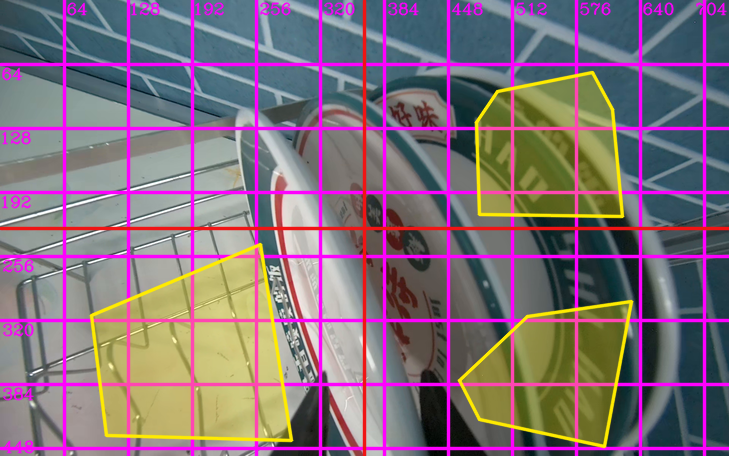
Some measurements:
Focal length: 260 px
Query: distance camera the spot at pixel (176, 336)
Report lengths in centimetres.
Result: 21.9 centimetres
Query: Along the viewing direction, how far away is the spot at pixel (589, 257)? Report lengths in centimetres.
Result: 7.4 centimetres
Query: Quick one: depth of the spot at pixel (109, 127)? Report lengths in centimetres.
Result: 26.0 centimetres
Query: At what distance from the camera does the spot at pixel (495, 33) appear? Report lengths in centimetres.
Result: 17.2 centimetres
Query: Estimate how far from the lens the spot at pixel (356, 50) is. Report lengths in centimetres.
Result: 20.3 centimetres
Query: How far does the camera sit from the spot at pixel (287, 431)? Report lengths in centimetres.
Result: 6.8 centimetres
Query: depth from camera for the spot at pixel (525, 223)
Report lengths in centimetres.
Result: 9.2 centimetres
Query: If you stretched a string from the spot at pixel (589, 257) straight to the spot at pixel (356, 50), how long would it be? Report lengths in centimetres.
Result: 20.7 centimetres
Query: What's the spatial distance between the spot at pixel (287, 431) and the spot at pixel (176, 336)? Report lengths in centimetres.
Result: 21.2 centimetres
